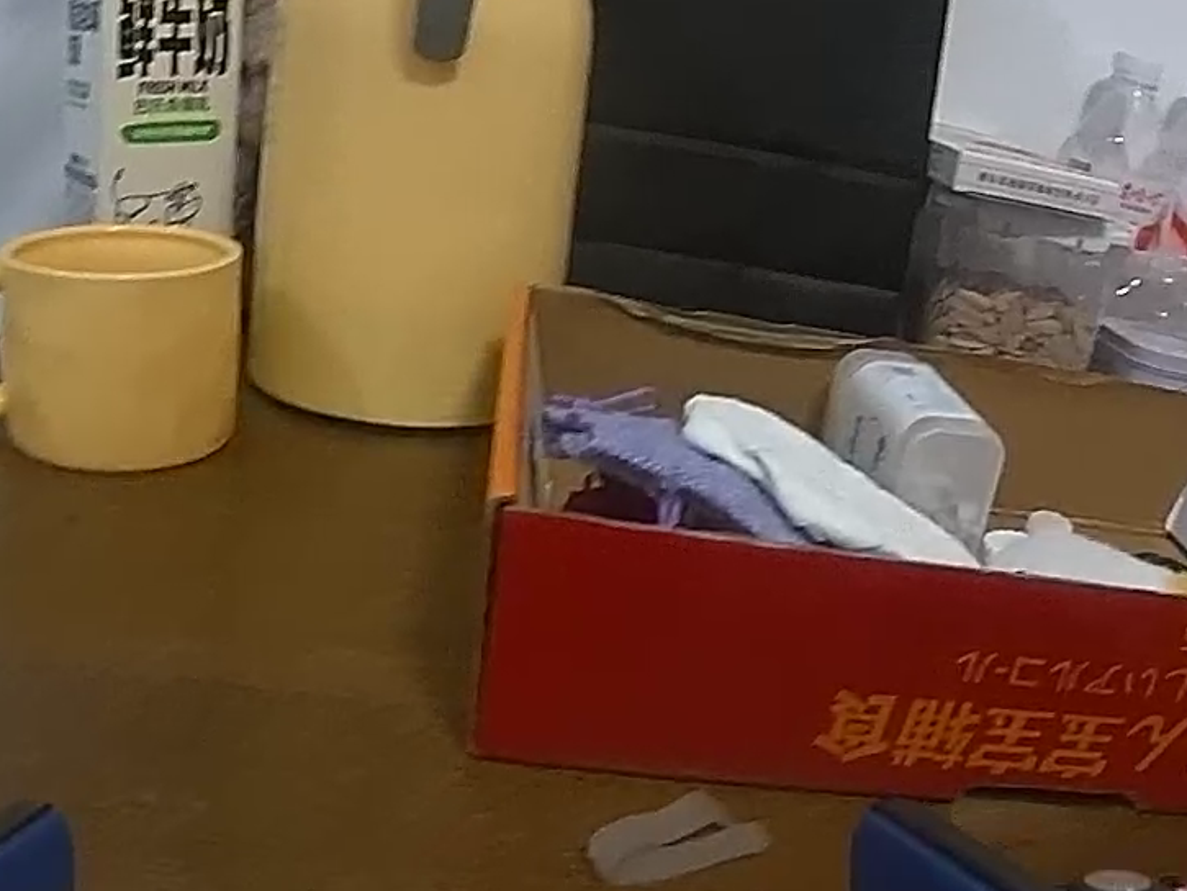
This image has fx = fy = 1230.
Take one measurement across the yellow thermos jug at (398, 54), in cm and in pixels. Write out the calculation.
Real size ≈ 13.1 cm
Edges: (276, 41), (587, 76)
Size in the image = √((587 - 276)² + (76 - 41)²) = 313 px
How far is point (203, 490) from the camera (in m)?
0.444
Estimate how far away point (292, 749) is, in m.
0.304
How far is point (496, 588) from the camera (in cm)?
28.3
